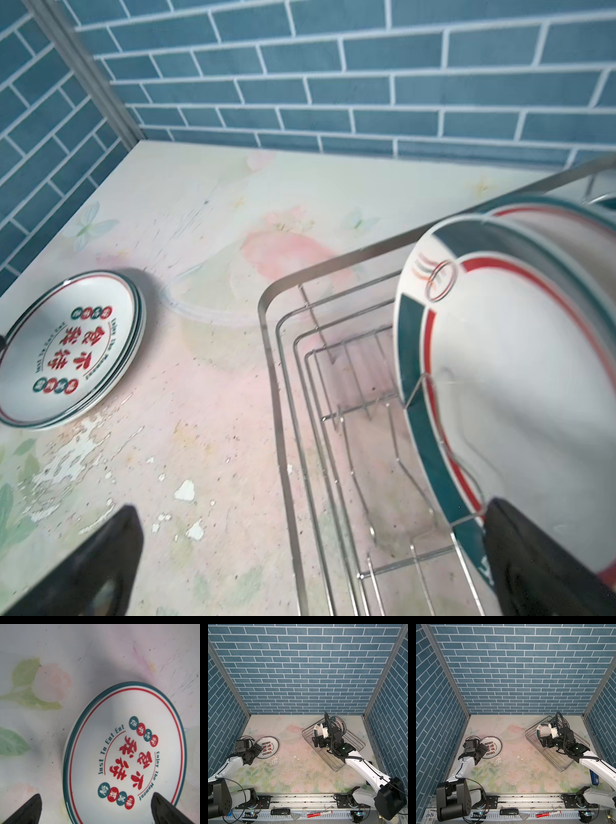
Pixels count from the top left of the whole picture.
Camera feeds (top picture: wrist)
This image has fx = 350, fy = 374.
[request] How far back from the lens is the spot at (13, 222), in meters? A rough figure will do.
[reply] 0.61 m.
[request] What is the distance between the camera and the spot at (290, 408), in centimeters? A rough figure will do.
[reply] 34 cm.
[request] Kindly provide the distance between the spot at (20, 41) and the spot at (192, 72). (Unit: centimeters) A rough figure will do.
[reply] 28 cm.
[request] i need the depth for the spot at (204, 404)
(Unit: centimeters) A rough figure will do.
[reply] 37 cm.
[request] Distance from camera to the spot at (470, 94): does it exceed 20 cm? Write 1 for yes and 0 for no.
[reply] 1
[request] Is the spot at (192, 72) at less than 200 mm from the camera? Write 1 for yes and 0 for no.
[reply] 0
